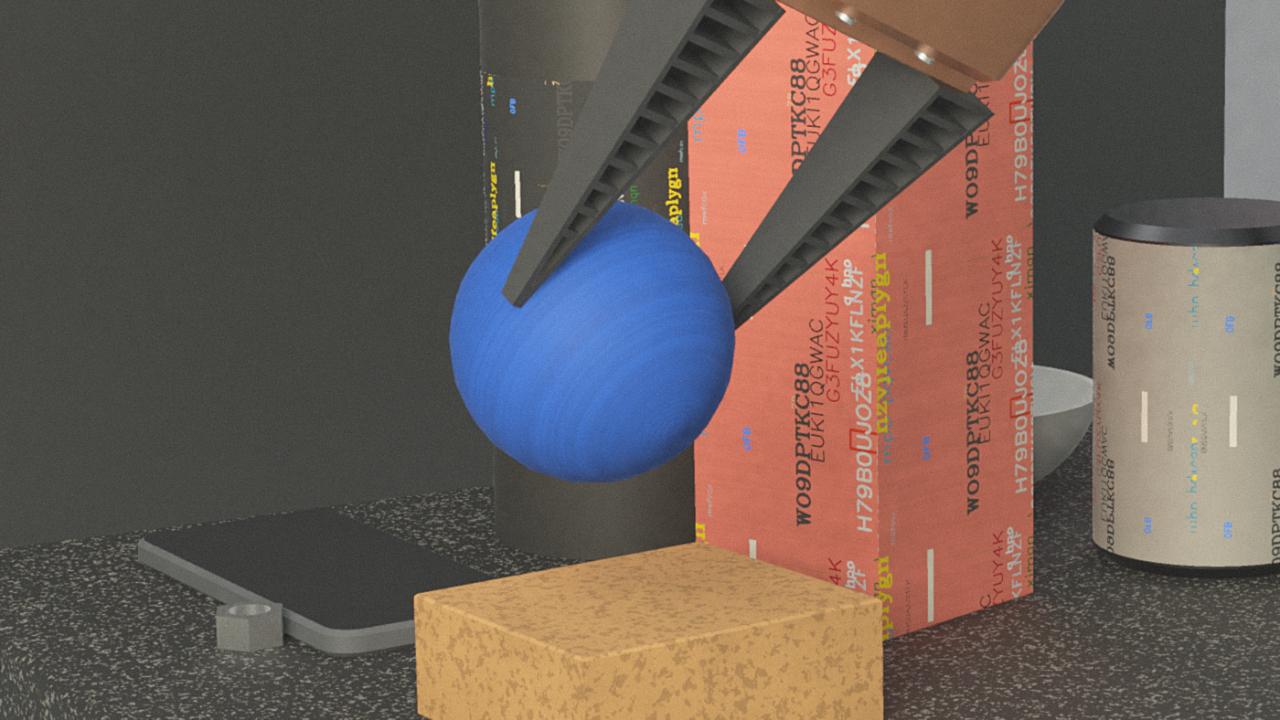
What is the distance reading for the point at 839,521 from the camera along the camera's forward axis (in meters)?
1.036

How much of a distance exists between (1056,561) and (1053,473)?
126 mm

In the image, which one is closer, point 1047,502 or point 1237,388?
point 1237,388

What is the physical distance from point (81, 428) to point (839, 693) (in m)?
0.516

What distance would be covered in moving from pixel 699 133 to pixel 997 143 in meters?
0.088

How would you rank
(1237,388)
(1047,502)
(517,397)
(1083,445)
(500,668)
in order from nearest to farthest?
(517,397), (500,668), (1237,388), (1047,502), (1083,445)

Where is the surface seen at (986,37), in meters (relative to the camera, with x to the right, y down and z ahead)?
(0.080, -0.074, 0.811)

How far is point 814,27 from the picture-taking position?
1.014 metres

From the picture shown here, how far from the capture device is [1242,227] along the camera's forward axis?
108.1 cm

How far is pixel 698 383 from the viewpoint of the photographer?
0.807 m

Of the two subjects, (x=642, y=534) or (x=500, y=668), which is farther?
(x=642, y=534)

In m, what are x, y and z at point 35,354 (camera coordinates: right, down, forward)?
(-0.234, -0.002, 1.368)

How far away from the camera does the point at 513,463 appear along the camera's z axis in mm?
1152

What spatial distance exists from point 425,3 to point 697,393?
2.084 feet

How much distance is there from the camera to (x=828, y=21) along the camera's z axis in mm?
789

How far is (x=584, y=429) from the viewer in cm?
80.1

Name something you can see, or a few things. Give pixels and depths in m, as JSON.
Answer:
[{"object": "phone", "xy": [312, 575], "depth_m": 1.095}, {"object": "ball", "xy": [596, 349], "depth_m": 0.794}]

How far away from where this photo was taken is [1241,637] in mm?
1032
